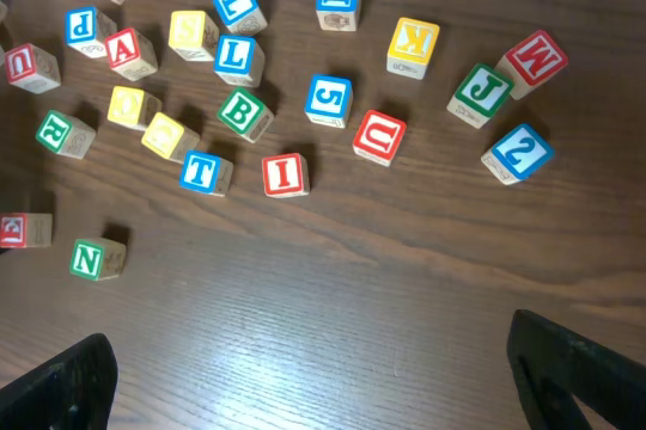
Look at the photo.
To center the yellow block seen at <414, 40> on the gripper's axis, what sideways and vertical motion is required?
The gripper should go 8.3 centimetres right and 6.9 centimetres up.
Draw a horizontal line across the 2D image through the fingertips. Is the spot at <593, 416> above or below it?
In the 2D image, the spot at <593, 416> is below the fingertips.
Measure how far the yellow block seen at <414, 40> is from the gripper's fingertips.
Approximately 25.7 centimetres.
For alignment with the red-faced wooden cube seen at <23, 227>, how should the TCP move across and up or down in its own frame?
It's 24.7 centimetres left and 8.3 centimetres down.
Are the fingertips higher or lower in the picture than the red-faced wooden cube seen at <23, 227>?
The fingertips are lower in the picture.
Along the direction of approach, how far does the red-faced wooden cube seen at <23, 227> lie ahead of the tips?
Close to 23.4 centimetres.
